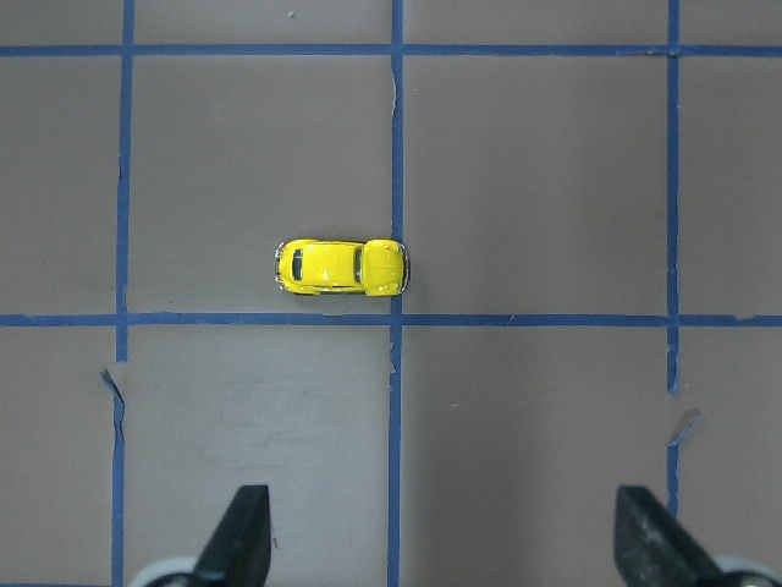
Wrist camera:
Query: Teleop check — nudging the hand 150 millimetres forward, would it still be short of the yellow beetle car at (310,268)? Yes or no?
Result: Yes
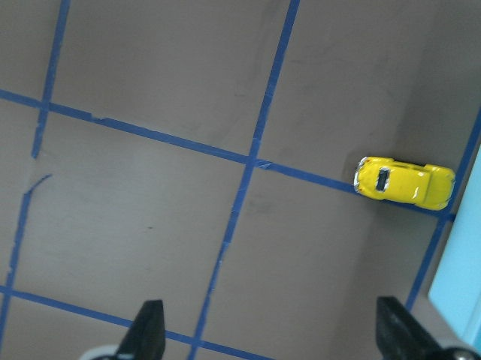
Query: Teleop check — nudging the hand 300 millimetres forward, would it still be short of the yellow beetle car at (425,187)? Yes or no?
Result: No
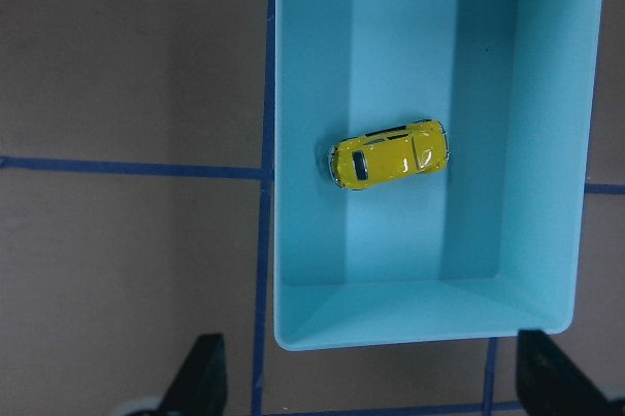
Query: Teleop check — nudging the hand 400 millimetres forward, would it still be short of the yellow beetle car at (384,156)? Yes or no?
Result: No
